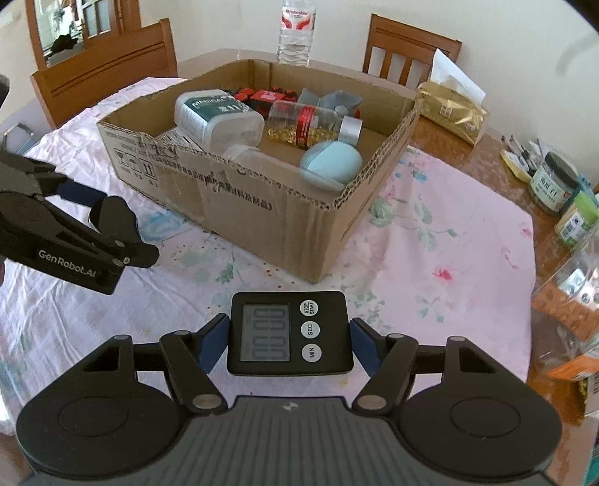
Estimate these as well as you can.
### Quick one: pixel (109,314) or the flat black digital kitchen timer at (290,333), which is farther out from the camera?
pixel (109,314)

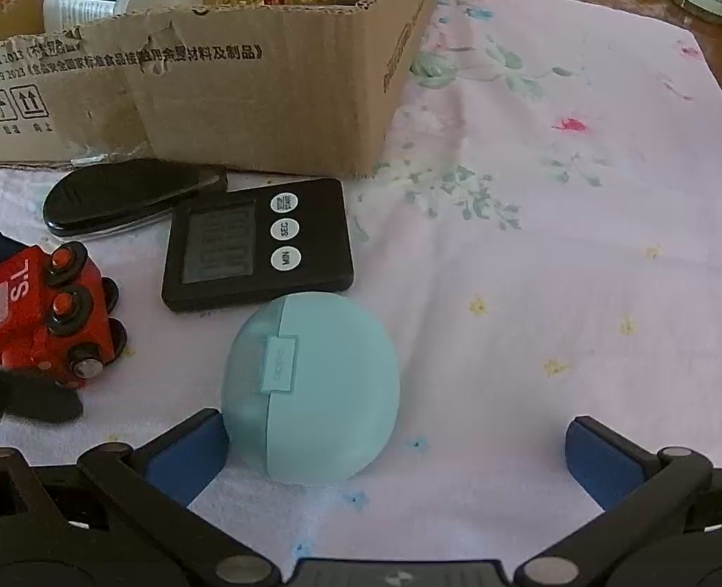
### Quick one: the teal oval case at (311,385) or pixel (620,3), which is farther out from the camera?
pixel (620,3)

